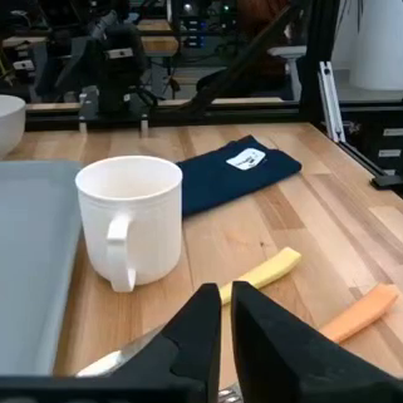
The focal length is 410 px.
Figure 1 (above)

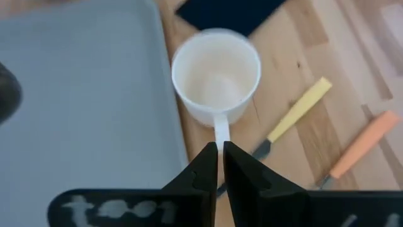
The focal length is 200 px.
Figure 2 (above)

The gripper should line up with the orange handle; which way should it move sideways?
right
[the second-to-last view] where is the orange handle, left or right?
right
